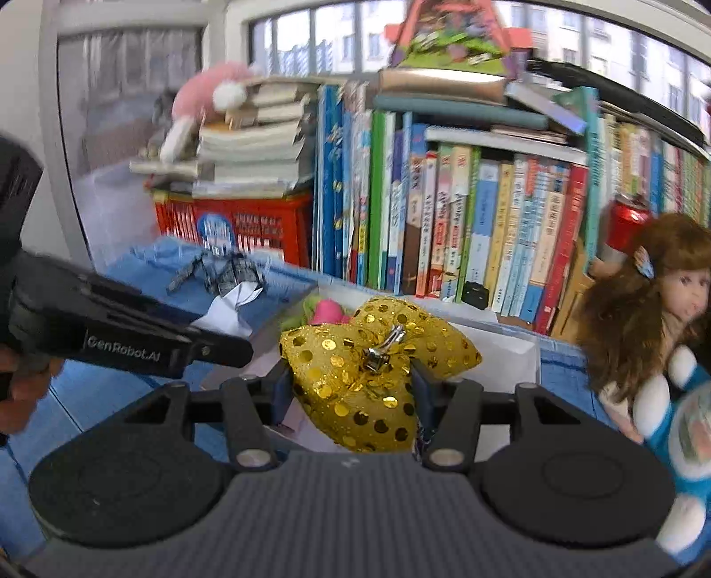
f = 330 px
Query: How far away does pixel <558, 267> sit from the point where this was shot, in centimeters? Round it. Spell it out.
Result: Thirty-six centimetres.
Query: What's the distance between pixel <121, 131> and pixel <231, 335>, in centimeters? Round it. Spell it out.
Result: Fifty-eight centimetres.
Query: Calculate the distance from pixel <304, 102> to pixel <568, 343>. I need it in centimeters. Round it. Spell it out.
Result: Forty-eight centimetres.
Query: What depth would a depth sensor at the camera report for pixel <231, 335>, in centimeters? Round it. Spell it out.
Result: Nineteen centimetres.
